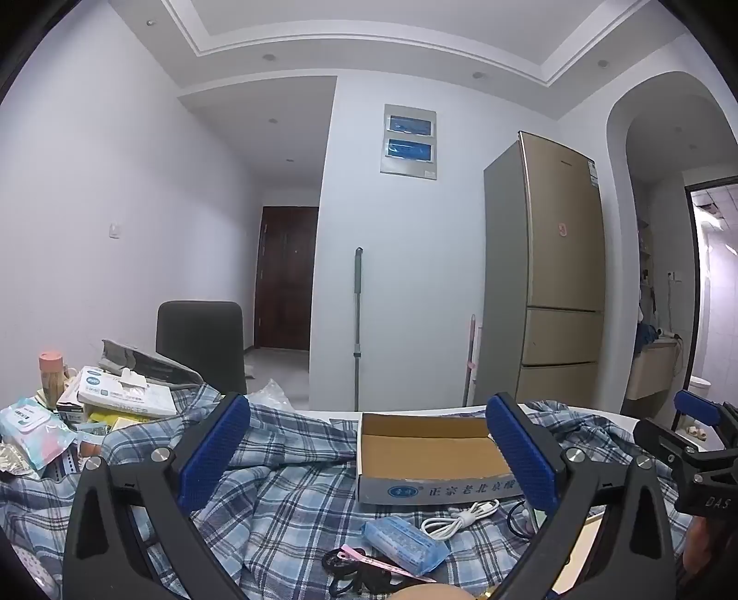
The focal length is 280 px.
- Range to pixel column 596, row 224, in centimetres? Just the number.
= 101.5
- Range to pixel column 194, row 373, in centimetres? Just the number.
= 46.9
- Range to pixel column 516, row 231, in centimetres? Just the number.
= 113.9
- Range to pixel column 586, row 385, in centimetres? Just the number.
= 107.9
